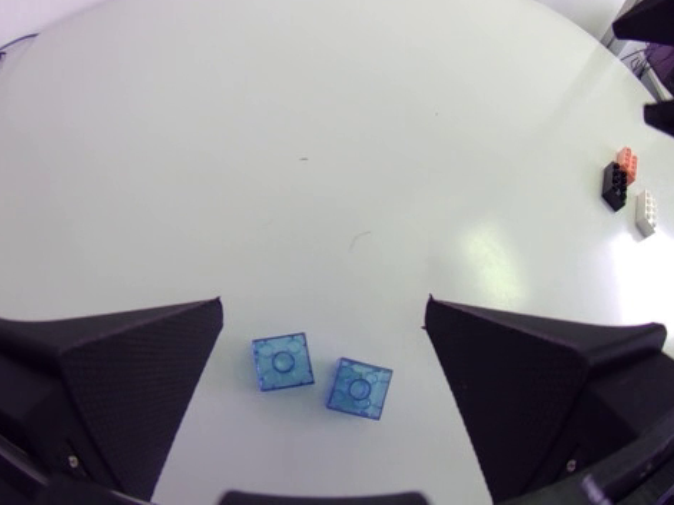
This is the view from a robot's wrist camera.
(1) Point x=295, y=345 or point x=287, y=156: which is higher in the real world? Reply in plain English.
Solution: The one that's higher is point x=295, y=345.
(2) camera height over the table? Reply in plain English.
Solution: The lens's height over the table is 20.7 cm.
